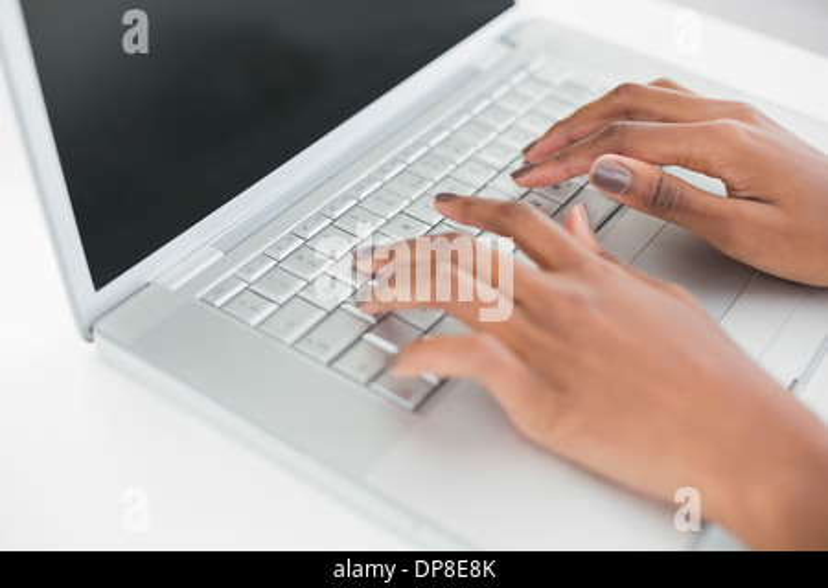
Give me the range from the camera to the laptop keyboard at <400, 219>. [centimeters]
Roughly 56.2 cm from the viewpoint.
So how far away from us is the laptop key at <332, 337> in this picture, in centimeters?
Depth: 50.9 cm.
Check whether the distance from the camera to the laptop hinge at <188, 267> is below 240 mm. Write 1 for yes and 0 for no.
0
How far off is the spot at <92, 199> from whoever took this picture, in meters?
0.489 m from the camera.
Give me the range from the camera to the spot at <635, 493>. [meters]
Approximately 0.469 m.
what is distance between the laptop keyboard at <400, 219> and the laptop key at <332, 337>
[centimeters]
That's roughly 7.6 cm.
